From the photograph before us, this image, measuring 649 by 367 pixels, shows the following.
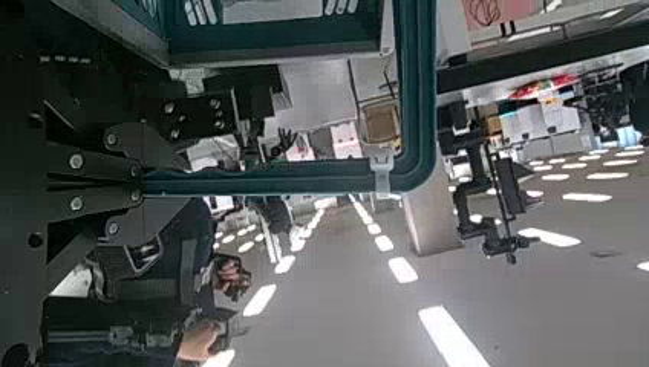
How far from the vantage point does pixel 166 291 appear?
3.093ft

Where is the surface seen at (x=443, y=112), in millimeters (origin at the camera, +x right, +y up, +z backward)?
(561, 363, -1599)

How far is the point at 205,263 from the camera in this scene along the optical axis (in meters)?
1.012

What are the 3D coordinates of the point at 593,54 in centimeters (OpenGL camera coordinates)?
(104.8, 52.6, -129.6)

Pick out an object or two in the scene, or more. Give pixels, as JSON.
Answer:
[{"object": "teal handle bar", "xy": [276, 181]}]

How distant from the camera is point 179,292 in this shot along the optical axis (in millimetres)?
951

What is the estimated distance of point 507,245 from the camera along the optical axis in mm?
1649

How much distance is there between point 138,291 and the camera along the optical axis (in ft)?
3.056

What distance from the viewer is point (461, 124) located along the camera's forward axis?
156.8 cm

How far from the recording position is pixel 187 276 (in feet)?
3.114

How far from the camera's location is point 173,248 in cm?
95.5
